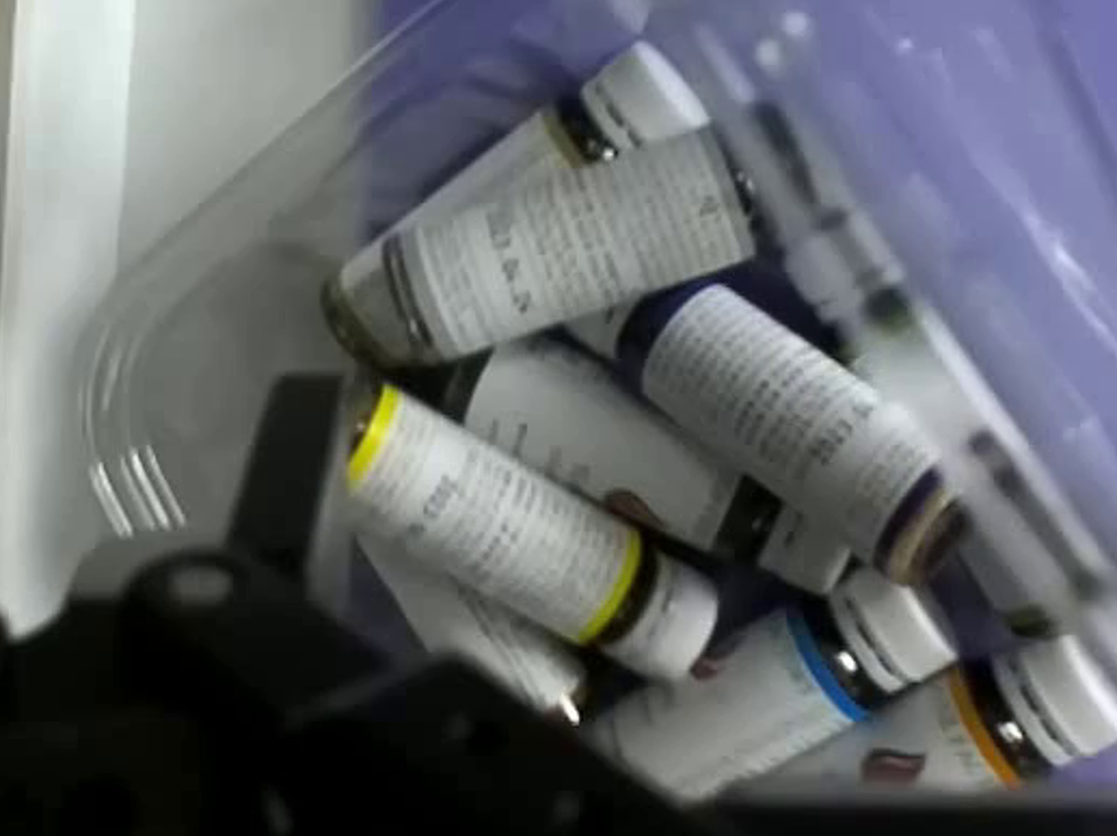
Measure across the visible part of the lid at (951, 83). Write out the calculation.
True size ~ 5.9 cm
Edge pixels: (757, 185), (1058, 28)
Size in pixels = sqrt((1058 - 757)**2 + (185 - 28)**2) = 339 px
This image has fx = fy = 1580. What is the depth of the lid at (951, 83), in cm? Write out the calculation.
Depth = focal length * true size / size in pixels = 1580 * 5.9 / 339 = 27.5 cm
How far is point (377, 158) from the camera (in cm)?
32.0
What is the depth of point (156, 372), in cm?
34.2
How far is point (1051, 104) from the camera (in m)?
0.279
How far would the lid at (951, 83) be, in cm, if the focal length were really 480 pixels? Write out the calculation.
Depth = focal length * true size / size in pixels = 480 * 5.9 / 339 = 8.4 cm
